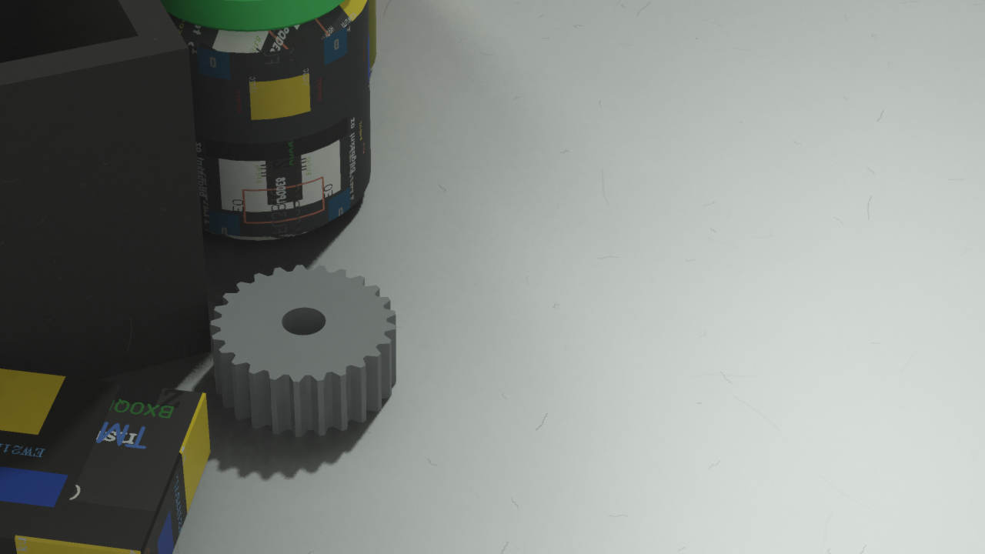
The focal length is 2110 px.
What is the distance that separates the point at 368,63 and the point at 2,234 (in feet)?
0.526

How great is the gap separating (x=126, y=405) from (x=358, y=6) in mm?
168

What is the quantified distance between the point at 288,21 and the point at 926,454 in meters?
0.254

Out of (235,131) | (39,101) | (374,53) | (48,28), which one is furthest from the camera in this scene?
(374,53)

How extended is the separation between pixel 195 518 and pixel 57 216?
103mm

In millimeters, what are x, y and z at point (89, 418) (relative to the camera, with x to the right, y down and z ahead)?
(-123, 43, 644)

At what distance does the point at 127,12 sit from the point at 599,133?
23.0cm

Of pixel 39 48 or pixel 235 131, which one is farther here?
pixel 39 48

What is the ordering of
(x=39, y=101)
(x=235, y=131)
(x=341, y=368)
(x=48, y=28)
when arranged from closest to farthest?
(x=39, y=101) < (x=341, y=368) < (x=235, y=131) < (x=48, y=28)

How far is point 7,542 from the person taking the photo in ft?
1.986

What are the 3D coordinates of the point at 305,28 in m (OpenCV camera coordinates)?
(-0.063, -0.084, 0.711)

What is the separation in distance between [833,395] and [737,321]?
48mm

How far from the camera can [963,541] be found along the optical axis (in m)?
0.649

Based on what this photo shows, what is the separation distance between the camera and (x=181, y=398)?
2.140 feet

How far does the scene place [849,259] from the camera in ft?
2.495

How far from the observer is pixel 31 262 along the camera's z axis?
66.0cm

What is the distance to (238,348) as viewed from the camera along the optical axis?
2.219 feet

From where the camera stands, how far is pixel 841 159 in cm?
81.1

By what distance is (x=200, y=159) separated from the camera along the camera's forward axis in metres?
0.736

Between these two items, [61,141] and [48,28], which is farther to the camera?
[48,28]

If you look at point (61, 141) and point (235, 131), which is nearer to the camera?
point (61, 141)

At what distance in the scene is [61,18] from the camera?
2.495 ft

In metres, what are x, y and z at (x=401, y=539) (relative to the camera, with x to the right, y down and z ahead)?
(-0.028, 0.080, 0.643)
